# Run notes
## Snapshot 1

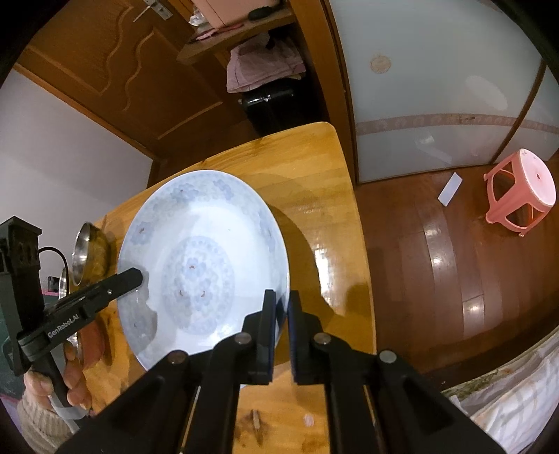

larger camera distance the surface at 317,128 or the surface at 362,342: surface at 317,128
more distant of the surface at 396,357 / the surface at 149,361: surface at 149,361
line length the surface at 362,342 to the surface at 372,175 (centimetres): 79
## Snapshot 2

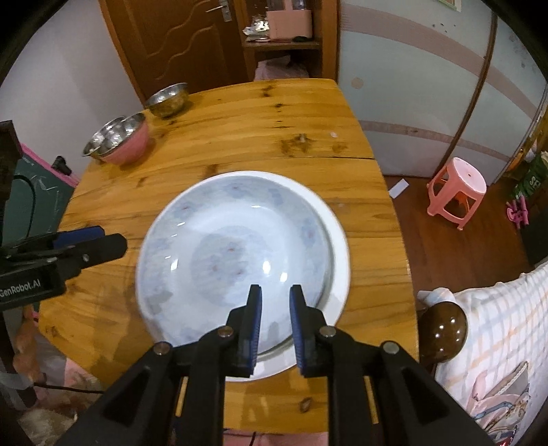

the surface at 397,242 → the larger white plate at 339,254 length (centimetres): 8
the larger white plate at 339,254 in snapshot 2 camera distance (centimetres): 19
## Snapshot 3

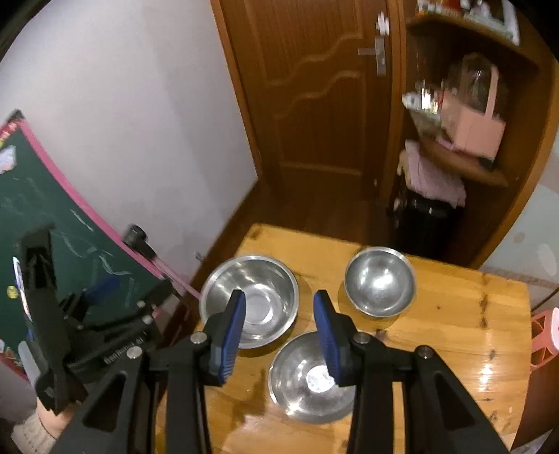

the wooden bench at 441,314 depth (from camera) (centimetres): 27
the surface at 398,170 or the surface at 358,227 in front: surface at 398,170
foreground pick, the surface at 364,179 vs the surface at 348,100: surface at 348,100
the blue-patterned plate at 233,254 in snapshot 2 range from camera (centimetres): 20
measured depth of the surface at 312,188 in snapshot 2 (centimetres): 25
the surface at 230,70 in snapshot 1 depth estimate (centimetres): 59
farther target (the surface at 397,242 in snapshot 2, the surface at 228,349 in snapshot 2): surface at 397,242 in snapshot 2
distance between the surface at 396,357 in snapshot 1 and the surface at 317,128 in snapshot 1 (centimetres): 20
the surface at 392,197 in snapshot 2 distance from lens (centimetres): 102
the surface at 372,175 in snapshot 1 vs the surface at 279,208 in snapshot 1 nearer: surface at 279,208 in snapshot 1
